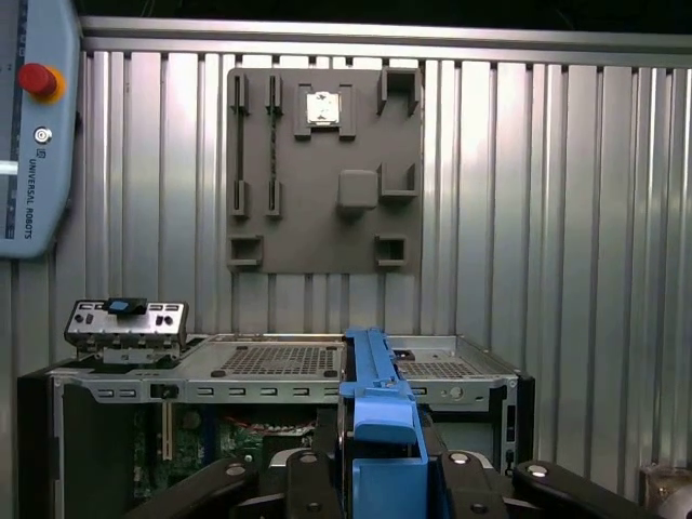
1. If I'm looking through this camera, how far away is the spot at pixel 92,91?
It's 45.4 cm away.
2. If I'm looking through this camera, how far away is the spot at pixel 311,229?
It's 45.7 cm away.
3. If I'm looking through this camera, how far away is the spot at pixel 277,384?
It's 29.4 cm away.
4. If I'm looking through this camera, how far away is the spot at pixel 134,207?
It's 45.9 cm away.
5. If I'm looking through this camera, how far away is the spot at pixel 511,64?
It's 46.7 cm away.
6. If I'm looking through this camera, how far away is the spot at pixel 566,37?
It's 46.5 cm away.
